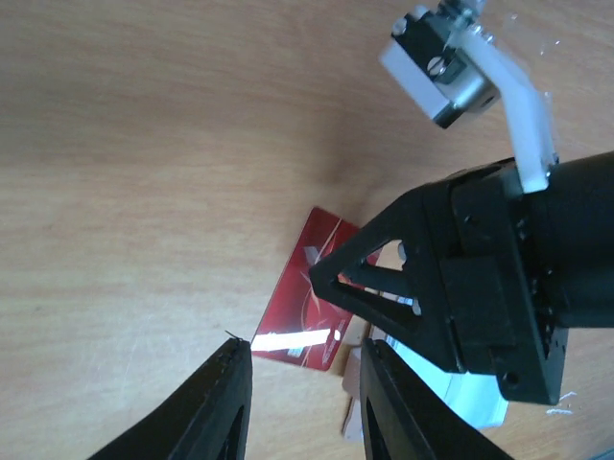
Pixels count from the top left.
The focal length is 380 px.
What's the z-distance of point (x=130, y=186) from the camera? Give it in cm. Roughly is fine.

16 centimetres

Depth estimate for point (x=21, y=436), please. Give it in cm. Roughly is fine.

16 centimetres

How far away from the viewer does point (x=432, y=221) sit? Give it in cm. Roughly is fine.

12 centimetres

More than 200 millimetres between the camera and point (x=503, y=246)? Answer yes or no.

No

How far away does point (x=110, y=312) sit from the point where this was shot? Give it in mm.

163 millimetres

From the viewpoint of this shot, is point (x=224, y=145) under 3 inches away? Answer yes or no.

No

